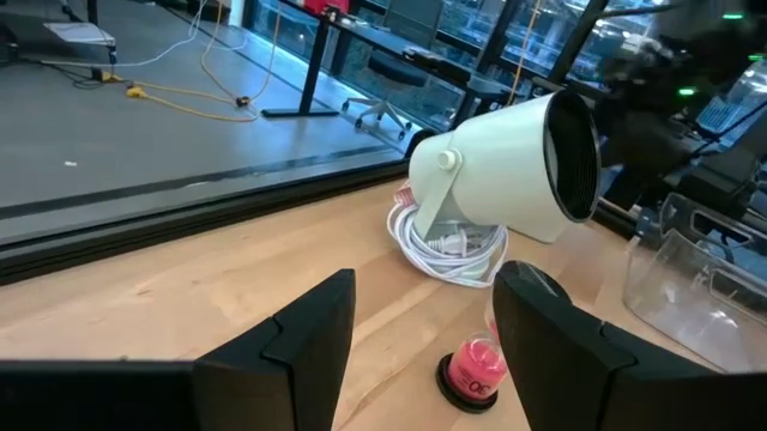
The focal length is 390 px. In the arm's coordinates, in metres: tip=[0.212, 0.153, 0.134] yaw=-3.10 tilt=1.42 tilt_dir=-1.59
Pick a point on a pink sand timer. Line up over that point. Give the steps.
Pink sand timer: at (471, 369)
Spot straight below the gripper: below the picture
Offset right in the picture ≈ 0.094 m
Offset up in the picture ≈ 0.092 m
Picture right, in the arm's axes = (cos(yaw), sin(yaw)) = (cos(-3.10), sin(-3.10)) = (-0.999, -0.042)
Picture up, in the arm's axes = (-sin(yaw), cos(yaw)) = (0.042, -0.999)
Move = offset right × picture right + offset up × picture up = 0.094 × (-0.999, -0.042) + 0.092 × (0.042, -0.999) = (-0.090, -0.096) m
Goal = tip + move = (0.212, 0.153) + (-0.090, -0.096) = (0.122, 0.057) m
Length of the move = √((-0.090)² + (-0.096)²) = 0.132 m
Lined up already (within 0.02 m)? 0.132 ≥ 0.02, so no
